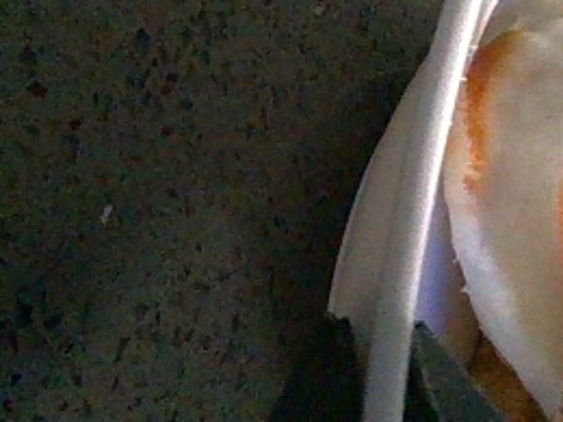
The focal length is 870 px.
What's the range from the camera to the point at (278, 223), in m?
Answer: 0.128 m
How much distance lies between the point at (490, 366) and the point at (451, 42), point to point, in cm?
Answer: 6.3 cm
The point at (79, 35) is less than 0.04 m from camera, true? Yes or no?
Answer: No
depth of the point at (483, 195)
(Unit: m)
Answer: 0.138 m
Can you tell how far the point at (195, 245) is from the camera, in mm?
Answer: 115 mm
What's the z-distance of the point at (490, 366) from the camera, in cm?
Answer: 14.1 cm
